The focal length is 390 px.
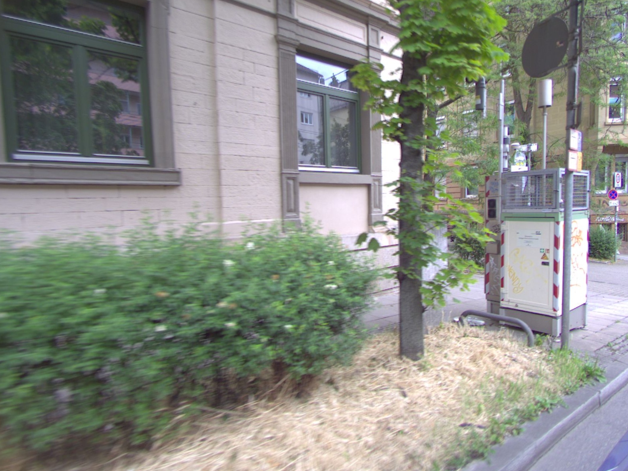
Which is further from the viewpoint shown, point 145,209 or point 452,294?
point 452,294

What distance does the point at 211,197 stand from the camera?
5239mm

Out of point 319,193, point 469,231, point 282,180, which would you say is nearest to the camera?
point 469,231

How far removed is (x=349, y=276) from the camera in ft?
21.5

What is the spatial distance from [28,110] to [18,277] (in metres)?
3.85

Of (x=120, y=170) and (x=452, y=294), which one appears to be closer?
(x=120, y=170)

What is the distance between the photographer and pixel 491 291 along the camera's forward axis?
5530 millimetres

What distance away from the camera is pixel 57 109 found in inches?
183

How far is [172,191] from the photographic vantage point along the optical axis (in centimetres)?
494

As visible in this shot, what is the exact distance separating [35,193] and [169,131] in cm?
152

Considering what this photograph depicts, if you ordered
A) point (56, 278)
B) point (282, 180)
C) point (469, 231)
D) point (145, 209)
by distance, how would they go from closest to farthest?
point (56, 278) < point (469, 231) < point (145, 209) < point (282, 180)

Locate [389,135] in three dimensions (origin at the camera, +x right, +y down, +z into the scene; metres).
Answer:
(0.60, -0.77, 3.11)

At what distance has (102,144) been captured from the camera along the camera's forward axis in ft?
15.5

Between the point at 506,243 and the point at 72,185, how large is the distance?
5.18 m

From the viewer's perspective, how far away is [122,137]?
4.92 metres

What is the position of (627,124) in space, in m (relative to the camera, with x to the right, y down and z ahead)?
(14.65, -4.98, 17.77)

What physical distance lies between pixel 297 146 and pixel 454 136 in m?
3.16

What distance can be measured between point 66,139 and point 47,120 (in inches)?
10.3

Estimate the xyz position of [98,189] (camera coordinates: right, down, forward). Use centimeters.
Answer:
(-237, -48, 445)

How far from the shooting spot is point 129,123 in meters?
5.08

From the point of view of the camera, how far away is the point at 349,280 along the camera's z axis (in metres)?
6.52

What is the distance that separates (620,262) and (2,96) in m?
18.6

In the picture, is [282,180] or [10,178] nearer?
[10,178]
